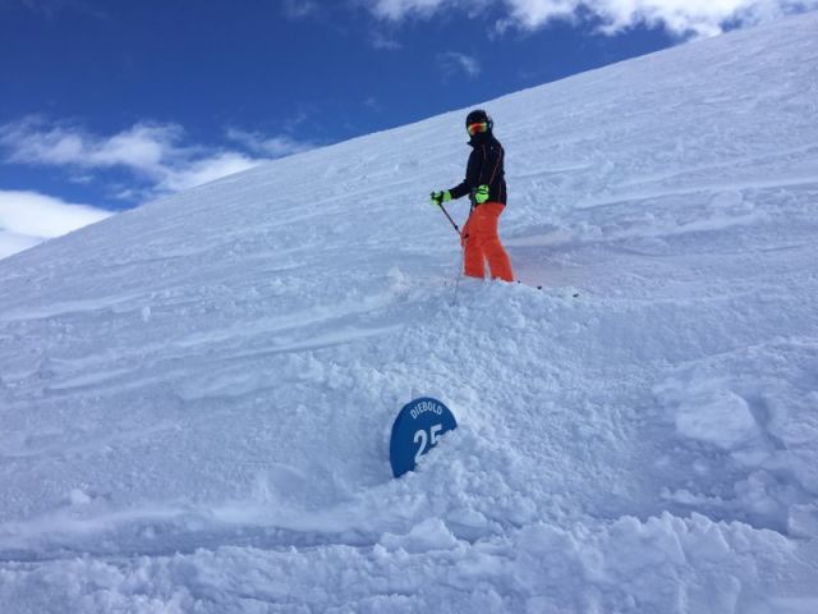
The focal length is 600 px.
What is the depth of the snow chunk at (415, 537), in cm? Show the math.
Edges: (378, 543), (454, 535)
Actual size ~ 37.2 cm
Size in pixels = sqrt((454 - 378)**2 + (543 - 535)**2) = 76 px
Distance = focal length * actual size / size in pixels = 600 * 37.2 / 76 = 293.7 cm
